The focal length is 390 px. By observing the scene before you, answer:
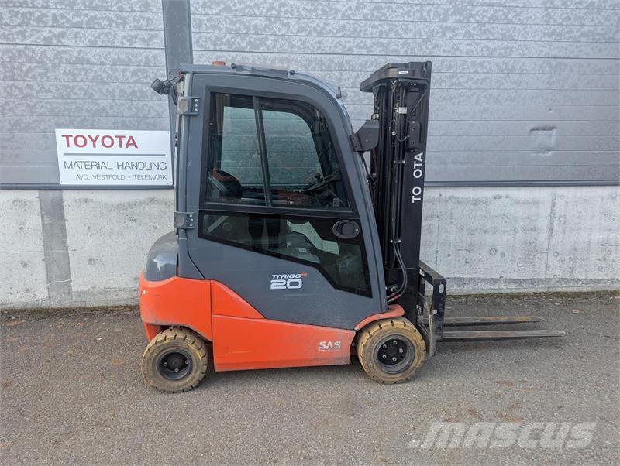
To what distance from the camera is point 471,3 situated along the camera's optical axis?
4664 millimetres

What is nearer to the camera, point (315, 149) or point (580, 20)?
point (315, 149)

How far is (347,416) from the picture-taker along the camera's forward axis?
9.04ft

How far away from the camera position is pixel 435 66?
4.75 m

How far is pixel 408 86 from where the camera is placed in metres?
2.95

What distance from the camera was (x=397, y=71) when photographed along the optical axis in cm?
289

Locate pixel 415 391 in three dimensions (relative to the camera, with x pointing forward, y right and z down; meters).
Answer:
(3.04, 0.82, 1.23)

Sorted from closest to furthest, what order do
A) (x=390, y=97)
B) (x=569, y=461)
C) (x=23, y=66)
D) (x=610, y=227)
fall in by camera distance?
1. (x=569, y=461)
2. (x=390, y=97)
3. (x=23, y=66)
4. (x=610, y=227)

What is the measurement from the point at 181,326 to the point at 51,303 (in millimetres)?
2805

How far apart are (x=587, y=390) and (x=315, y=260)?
7.85 feet

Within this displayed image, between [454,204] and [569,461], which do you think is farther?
[454,204]

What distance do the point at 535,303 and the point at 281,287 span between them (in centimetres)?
381

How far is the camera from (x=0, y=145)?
4391 millimetres

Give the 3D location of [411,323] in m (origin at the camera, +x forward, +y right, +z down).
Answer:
(3.20, 0.83, 0.74)

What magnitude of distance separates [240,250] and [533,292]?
4.40 metres

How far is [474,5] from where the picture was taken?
4668 mm

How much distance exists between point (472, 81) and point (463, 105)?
30 cm

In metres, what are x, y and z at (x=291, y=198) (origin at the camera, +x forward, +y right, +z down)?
(2.80, -0.14, -0.25)

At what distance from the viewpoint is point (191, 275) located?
2.80 meters

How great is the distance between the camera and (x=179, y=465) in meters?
2.33

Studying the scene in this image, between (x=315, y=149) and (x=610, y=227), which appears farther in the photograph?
(x=610, y=227)

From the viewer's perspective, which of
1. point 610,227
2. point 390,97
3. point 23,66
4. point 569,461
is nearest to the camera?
point 569,461

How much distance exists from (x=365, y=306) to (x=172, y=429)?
1606mm
